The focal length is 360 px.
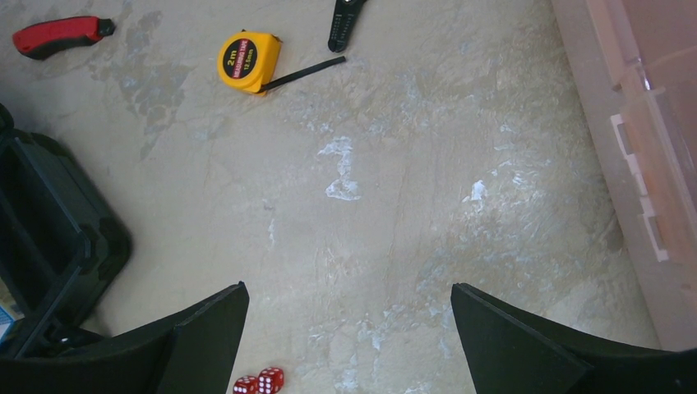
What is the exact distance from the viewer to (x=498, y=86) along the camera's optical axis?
0.918ft

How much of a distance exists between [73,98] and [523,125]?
1.728 feet

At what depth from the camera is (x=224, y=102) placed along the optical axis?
0.369 meters

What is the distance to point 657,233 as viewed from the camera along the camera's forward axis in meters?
0.154

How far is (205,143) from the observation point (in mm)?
374

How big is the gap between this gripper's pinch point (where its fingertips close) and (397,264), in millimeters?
157

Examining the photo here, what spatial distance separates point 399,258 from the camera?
0.976 feet

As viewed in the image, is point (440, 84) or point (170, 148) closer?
point (440, 84)

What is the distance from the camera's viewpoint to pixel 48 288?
1.274 feet

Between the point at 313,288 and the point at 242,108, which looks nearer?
the point at 313,288

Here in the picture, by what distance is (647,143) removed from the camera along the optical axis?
15.0cm

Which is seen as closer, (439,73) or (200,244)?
(439,73)

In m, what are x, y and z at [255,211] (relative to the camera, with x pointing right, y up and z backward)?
(-0.097, -0.010, -0.348)

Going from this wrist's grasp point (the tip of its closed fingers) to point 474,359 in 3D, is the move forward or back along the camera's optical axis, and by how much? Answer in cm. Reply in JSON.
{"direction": "back", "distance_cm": 2.6}

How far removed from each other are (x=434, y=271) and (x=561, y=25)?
204 mm

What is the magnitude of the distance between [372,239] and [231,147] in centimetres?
17.5

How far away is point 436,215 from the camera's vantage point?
290 mm

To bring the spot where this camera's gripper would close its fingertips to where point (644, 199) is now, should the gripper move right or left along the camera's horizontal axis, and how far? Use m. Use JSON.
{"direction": "right", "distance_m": 0.132}

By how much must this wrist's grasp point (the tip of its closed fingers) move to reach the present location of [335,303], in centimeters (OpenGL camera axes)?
(-1.4, -5.4, -16.8)

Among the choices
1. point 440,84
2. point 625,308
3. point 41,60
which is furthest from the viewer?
point 41,60

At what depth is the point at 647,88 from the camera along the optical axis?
147 millimetres

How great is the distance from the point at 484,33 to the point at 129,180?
0.401 m

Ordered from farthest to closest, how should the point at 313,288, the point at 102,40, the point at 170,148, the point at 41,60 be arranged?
the point at 41,60, the point at 102,40, the point at 170,148, the point at 313,288

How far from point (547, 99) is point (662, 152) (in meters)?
0.137

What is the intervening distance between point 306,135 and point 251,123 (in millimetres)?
65

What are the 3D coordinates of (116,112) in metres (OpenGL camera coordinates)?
(-0.286, 0.106, -0.423)

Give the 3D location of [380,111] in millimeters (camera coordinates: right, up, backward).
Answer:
(23, 79, -311)
